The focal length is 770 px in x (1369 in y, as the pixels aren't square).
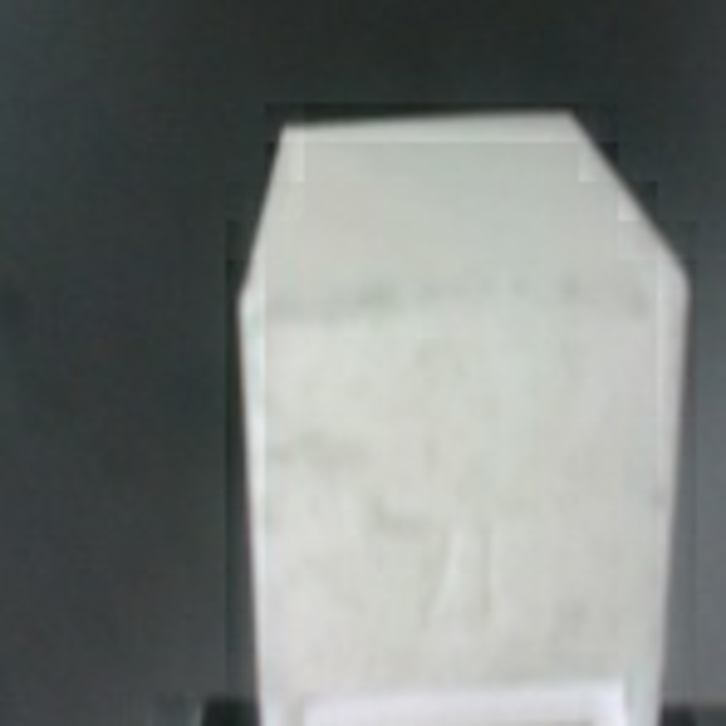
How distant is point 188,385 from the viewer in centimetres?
10.4

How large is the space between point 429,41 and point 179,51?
0.031 m

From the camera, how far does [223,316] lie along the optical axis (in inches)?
4.02

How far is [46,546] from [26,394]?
0.041 feet

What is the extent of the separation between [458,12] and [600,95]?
0.75 inches

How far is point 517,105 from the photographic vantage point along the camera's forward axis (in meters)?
0.097

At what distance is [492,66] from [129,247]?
4.8cm

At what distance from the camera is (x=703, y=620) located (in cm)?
11.0

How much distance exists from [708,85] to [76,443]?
0.283ft

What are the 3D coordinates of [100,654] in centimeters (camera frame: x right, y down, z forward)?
(-3.7, 2.3, 11.1)

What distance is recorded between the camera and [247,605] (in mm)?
110

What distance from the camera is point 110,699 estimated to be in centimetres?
11.3

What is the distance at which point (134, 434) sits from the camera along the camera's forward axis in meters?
0.105

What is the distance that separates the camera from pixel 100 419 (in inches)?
4.12

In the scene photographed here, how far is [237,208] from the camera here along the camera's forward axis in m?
0.099

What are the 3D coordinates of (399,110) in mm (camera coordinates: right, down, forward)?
(5, -18, 97)

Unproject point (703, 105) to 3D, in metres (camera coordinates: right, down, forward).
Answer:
(0.043, -0.018, 0.097)

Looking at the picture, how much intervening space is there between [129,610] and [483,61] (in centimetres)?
6.4
